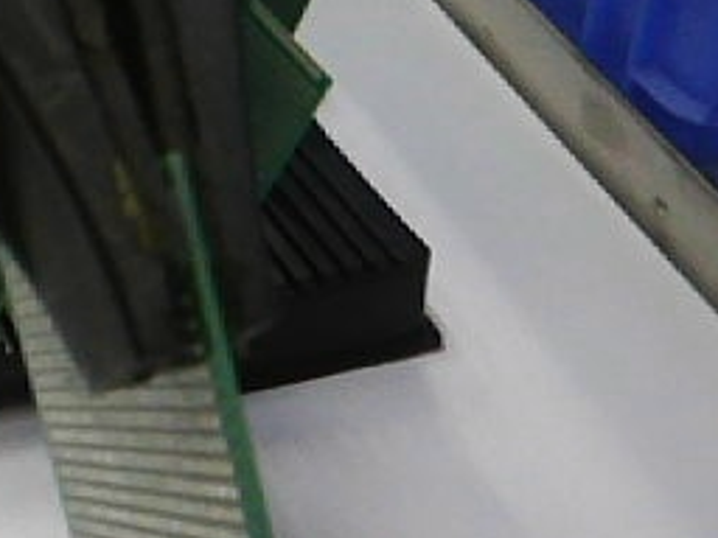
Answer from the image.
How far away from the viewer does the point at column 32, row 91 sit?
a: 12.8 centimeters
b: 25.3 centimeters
a: 12.8 centimeters
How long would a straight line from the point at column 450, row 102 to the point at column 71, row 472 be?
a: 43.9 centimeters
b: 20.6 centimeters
a: 43.9 centimeters
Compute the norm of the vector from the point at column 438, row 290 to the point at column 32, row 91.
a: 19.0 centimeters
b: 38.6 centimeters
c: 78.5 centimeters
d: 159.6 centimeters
b: 38.6 centimeters
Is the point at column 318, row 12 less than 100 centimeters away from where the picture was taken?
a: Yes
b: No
a: Yes
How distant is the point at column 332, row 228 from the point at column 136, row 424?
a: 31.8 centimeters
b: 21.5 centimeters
a: 31.8 centimeters
